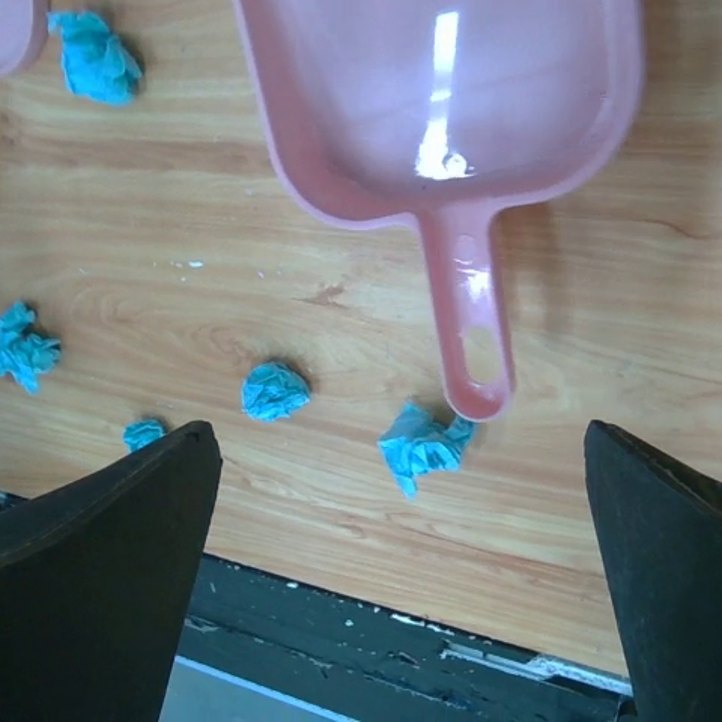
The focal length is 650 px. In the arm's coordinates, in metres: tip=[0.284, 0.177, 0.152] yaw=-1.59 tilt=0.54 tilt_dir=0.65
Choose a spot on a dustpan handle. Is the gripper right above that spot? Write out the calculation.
Dustpan handle: at (467, 307)
Spot straight below the gripper: (488, 285)
Offset right in the image ≈ -0.008 m
Offset up in the image ≈ -0.009 m
Image right, in the arm's axes = (cos(yaw), sin(yaw)) = (cos(-1.59), sin(-1.59)) = (-0.019, -1.000)
Image up, in the arm's axes = (-sin(yaw), cos(yaw)) = (1.000, -0.019)
Move = offset right · image right + offset up · image up = -0.008 · (-0.019, -1.000) + (-0.009) · (1.000, -0.019) = (-0.009, 0.008) m
Target = tip + move = (0.284, 0.177) + (-0.009, 0.008) = (0.275, 0.185) m
Distance to move = √((-0.009)² + 0.008²) = 0.012 m
Lined up (within 0.02 m)? 0.012 < 0.02, so yes
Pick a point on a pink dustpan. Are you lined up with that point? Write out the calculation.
Pink dustpan: at (448, 106)
Spot straight below the gripper: (488, 285)
Offset right in the image ≈ -0.026 m
Offset up in the image ≈ 0.059 m
Image right, in the arm's axes = (cos(yaw), sin(yaw)) = (cos(-1.59), sin(-1.59)) = (-0.019, -1.000)
Image up, in the arm's axes = (-sin(yaw), cos(yaw)) = (1.000, -0.019)
Move = offset right · image right + offset up · image up = -0.026 · (-0.019, -1.000) + 0.059 · (1.000, -0.019) = (0.059, 0.025) m
Target = tip + move = (0.284, 0.177) + (0.059, 0.025) = (0.343, 0.202) m
Distance to move = √(0.059² + 0.025²) = 0.064 m
Lined up (within 0.02 m)? 0.064 ≥ 0.02, so no
